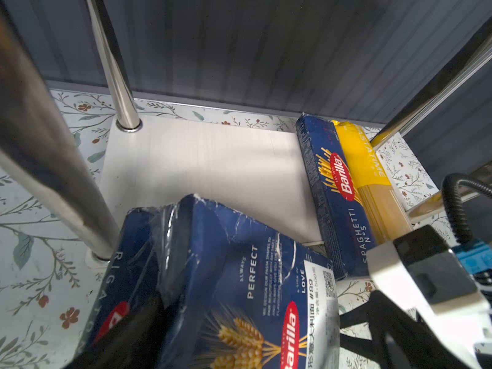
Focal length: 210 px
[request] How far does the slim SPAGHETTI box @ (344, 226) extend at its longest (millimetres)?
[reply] 259 mm
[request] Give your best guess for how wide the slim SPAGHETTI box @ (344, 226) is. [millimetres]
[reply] 63 mm
